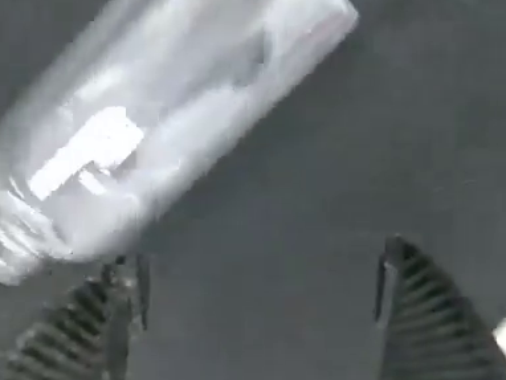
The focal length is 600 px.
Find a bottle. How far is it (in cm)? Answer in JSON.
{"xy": [231, 12], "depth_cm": 14.9}
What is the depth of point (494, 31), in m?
0.165
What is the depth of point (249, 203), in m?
0.182
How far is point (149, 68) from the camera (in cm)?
15.5
